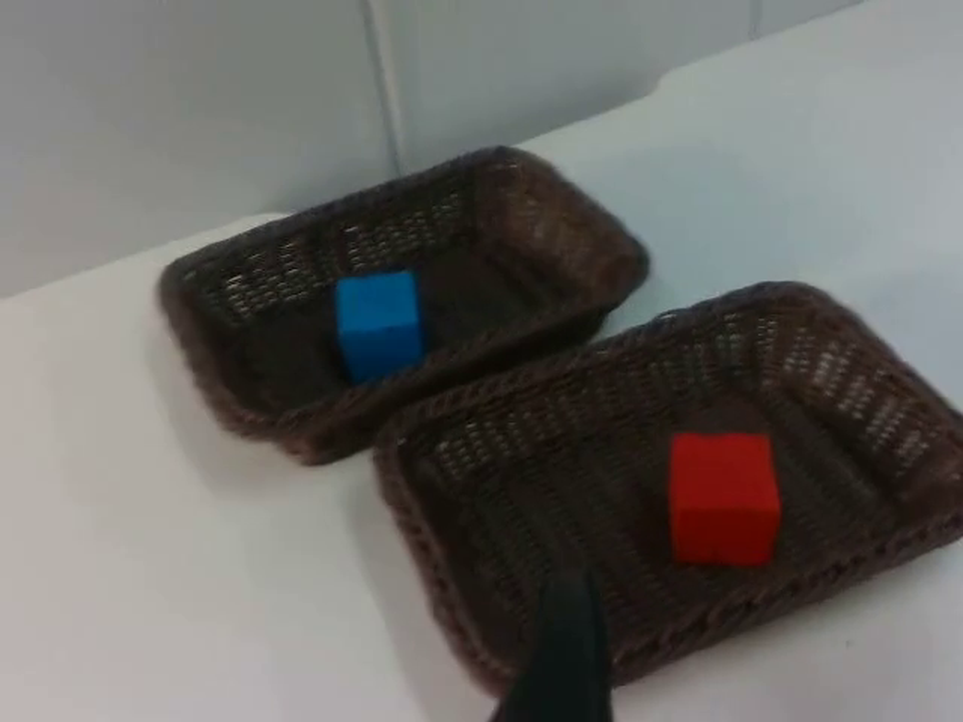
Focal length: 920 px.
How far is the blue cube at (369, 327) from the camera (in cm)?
55.7
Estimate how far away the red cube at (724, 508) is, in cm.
48.5
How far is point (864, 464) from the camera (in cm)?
53.1
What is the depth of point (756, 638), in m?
0.471
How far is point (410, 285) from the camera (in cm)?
58.8
